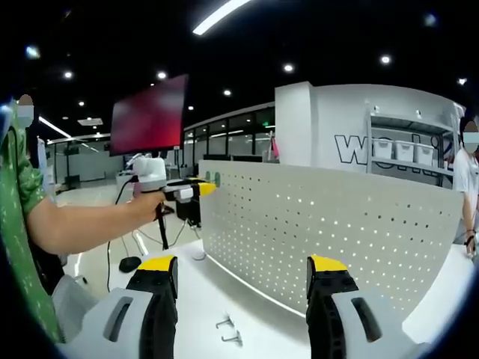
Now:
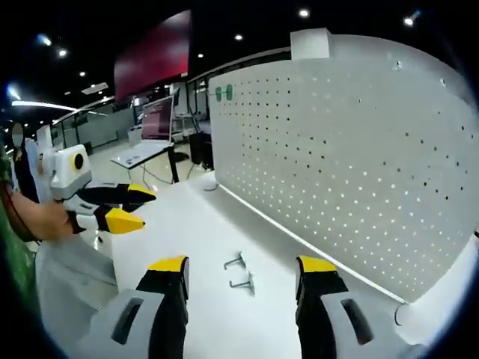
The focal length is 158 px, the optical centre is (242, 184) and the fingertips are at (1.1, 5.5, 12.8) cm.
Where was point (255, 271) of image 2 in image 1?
[242, 330]
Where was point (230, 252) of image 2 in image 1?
[219, 314]
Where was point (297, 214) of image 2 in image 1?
[283, 283]
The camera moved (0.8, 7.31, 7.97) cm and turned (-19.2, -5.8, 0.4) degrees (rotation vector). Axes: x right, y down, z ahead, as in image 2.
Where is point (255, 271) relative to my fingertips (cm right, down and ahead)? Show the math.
Match in image 1: (242, 330)
Lens distortion: too large to triangulate
Estimated depth ≈ 27.2 cm
Right of the camera ≈ 2.5 cm
Down from the camera ≈ 16.7 cm
Offset = (right, down, depth) - fingertips = (2.5, 16.7, 27.2) - (1.1, 5.5, 12.8) = (1.4, 11.2, 14.4) cm
Would the fingertips close on that exact spot? no
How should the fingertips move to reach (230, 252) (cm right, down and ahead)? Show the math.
Match in image 1: (219, 314)
Lens distortion: too large to triangulate
Estimated depth ≈ 31.4 cm
Right of the camera ≈ -2.5 cm
Down from the camera ≈ 14.4 cm
Offset = (right, down, depth) - fingertips = (-2.5, 14.4, 31.4) - (1.1, 5.5, 12.8) = (-3.6, 8.9, 18.6) cm
Would the fingertips close on that exact spot? no
